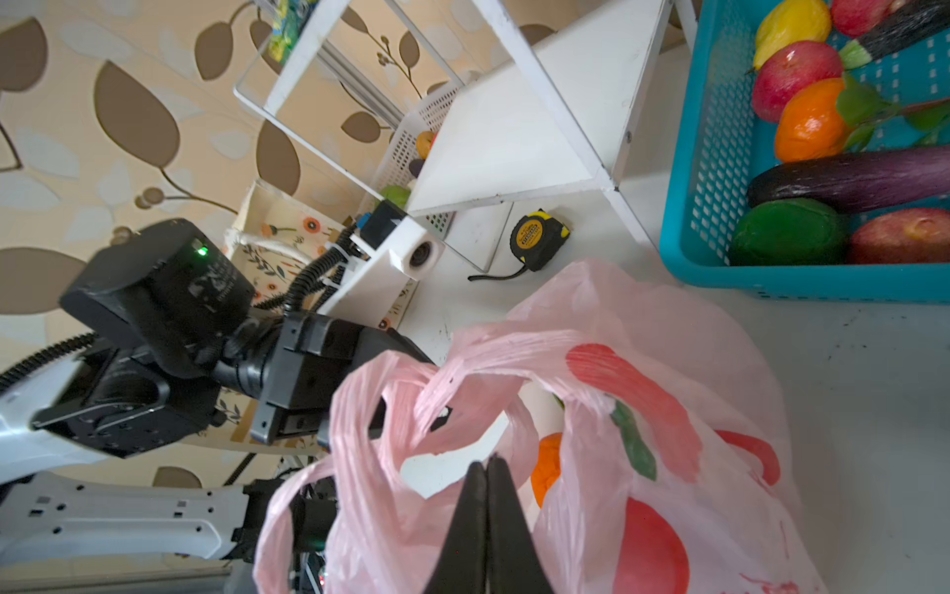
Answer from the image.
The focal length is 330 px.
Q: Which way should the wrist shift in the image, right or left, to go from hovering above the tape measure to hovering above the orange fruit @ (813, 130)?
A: right
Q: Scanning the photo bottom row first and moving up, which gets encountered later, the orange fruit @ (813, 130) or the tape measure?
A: the orange fruit
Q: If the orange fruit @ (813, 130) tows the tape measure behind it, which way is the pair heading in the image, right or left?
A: right
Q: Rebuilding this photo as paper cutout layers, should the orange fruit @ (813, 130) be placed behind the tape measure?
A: no
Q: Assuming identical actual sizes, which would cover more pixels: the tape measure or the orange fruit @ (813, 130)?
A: the orange fruit
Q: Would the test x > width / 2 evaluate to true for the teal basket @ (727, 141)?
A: yes
